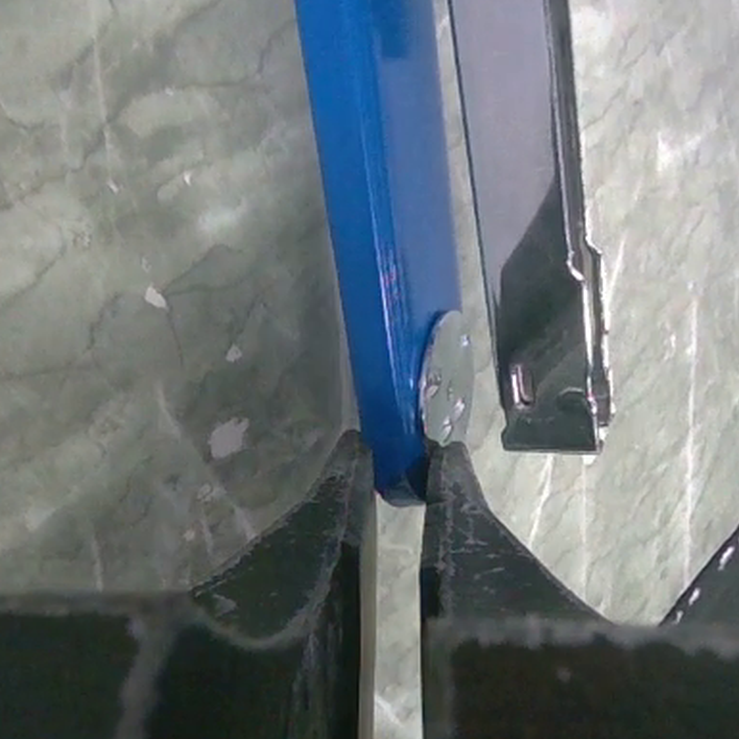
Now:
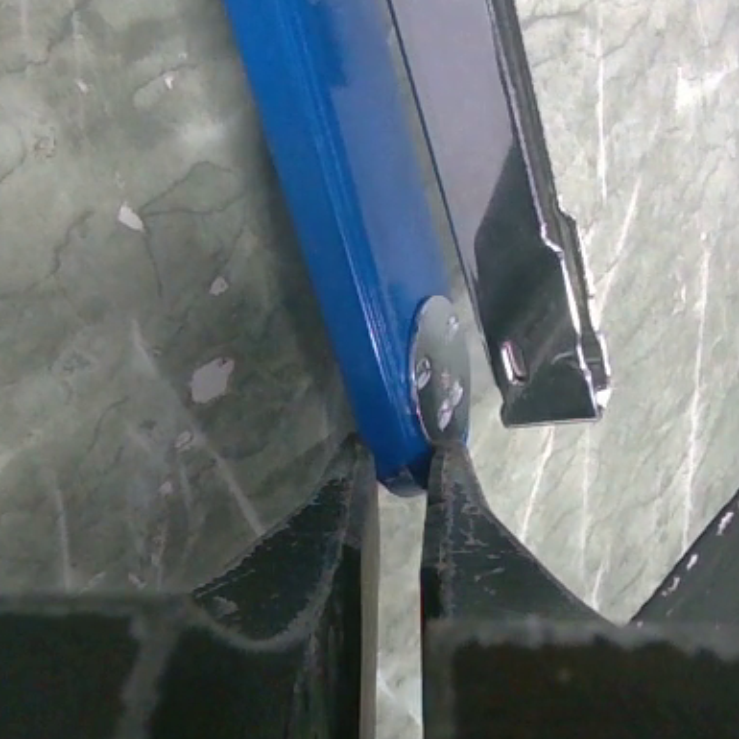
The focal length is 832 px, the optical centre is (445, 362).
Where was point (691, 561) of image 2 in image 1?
[694, 596]
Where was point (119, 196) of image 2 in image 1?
[146, 279]
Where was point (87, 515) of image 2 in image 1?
[119, 561]
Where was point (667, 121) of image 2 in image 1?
[649, 182]
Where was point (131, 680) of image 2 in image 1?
on the gripper
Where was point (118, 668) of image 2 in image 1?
on the gripper
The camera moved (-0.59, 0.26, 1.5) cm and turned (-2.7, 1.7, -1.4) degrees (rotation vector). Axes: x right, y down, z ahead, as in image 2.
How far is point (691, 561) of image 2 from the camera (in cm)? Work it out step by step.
Match in image 1: (694, 596)
Lens distortion: small
Corrected for the turn = (694, 596) rotated by (2.7, -1.7, 1.4) degrees = (659, 558)
Disparity in x = 659 - 691 = -32 px
Pixels from centre = 659 - 445 = 214 px
Depth = (focal length * move right - pixels from centre * move ahead) / disparity = (832 * (-0.59) - 214 * 1.5) / (-32) = (-490.88 - 321) / (-32) = -811.88 / (-32) = 25.4 cm
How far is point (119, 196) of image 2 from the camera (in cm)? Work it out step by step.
Match in image 1: (146, 279)
Lens distortion: small
Corrected for the turn = (146, 279) rotated by (2.7, -1.7, 1.4) degrees = (119, 230)
Disparity in y = 230 - 196 = 34 px
Pixels from centre = 230 - 362 = -132 px
Depth = (focal length * move down - pixels from centre * move ahead) / disparity = (832 * 0.26 - (-132) * 1.5) / 34 = (216.32 - (-198)) / 34 = 414.32 / 34 = 12.2 cm
